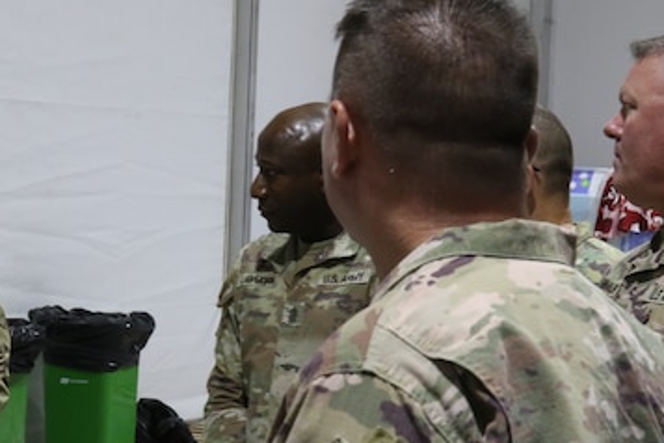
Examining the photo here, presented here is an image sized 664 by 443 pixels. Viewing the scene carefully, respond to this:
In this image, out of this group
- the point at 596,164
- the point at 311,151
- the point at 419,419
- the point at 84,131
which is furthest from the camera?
the point at 596,164

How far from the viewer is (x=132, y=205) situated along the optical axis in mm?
9130

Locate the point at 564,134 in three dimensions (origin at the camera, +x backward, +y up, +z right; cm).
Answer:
(-422, 22, 59)

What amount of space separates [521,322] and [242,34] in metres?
8.63

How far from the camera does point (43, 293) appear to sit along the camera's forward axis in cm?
849

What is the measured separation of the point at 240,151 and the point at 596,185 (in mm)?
3118

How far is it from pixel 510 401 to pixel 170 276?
8.06 metres

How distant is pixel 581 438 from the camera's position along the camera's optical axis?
59.3 inches

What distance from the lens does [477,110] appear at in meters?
1.70

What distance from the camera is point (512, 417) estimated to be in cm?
148

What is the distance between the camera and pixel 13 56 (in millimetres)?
8207

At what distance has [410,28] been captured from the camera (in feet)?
5.66

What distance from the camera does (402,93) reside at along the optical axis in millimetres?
1707

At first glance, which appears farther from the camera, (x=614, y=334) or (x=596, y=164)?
(x=596, y=164)

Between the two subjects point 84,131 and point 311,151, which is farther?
point 84,131

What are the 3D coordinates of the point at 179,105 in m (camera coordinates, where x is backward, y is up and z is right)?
(-9.51, 0.67, -0.88)

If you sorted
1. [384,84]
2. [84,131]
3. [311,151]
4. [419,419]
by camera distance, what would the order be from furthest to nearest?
[84,131]
[311,151]
[384,84]
[419,419]

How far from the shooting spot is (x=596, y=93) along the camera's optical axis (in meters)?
13.1

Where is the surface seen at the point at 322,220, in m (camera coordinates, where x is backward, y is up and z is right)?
(-4.09, 0.00, -0.02)

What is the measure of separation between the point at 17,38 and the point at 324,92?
2.92 m

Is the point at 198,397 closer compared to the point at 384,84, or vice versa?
the point at 384,84

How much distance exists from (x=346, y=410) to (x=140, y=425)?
7.46 m

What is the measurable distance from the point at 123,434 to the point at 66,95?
1.80m
